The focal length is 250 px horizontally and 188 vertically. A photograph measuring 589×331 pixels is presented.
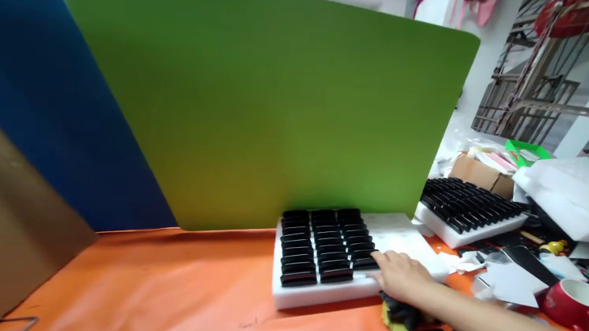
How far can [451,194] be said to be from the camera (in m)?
0.670

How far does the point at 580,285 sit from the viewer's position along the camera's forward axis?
0.984 feet

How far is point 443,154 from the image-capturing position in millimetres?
1007

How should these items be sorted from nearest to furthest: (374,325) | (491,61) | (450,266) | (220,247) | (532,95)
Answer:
(374,325), (450,266), (220,247), (491,61), (532,95)

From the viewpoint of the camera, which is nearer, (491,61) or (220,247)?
(220,247)

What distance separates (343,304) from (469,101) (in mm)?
1228

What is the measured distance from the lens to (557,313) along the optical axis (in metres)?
0.288

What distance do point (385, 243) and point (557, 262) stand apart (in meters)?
0.454

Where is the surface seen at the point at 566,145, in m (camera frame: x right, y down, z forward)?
(2.115, -0.279, 1.480)

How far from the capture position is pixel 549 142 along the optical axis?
2.536 m

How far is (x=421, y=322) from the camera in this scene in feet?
1.081

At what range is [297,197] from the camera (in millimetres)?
634

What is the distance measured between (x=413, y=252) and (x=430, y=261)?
4.6 cm

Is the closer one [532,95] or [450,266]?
[450,266]

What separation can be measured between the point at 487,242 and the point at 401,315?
0.429 metres

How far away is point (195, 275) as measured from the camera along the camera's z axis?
0.558 metres

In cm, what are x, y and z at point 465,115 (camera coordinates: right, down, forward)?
(77.0, -32.6, 103.7)

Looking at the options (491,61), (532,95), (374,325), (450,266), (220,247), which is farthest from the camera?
(532,95)

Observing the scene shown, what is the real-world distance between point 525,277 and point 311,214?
20.47 inches

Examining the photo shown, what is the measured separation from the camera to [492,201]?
60.1 centimetres

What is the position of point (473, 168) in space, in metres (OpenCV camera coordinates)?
(0.645, -0.004, 0.784)

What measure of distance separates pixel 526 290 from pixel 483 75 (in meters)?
1.205

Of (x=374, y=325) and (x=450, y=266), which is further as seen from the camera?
(x=450, y=266)
